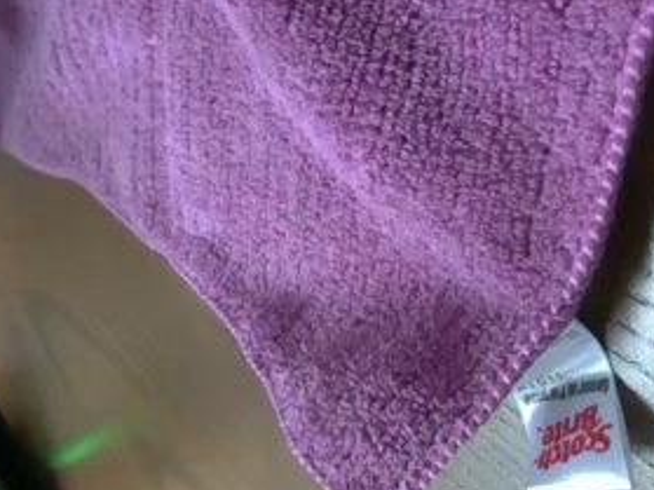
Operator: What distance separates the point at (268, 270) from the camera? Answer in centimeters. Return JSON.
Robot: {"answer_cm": 20.2}
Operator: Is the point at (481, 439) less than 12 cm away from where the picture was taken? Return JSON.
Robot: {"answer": false}
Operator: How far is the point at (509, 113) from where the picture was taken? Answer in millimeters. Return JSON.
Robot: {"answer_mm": 129}
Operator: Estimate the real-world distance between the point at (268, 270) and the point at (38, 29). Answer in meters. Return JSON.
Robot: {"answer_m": 0.119}
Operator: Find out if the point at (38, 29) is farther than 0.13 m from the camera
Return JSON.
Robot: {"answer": true}
